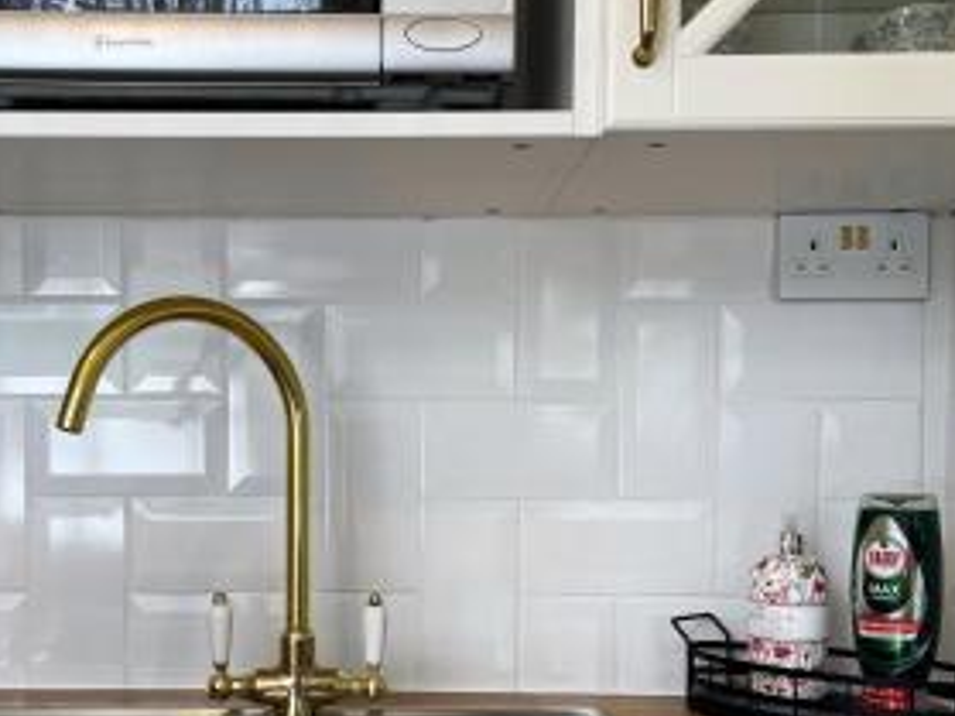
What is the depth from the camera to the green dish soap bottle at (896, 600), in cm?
121.7
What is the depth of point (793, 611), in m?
1.269
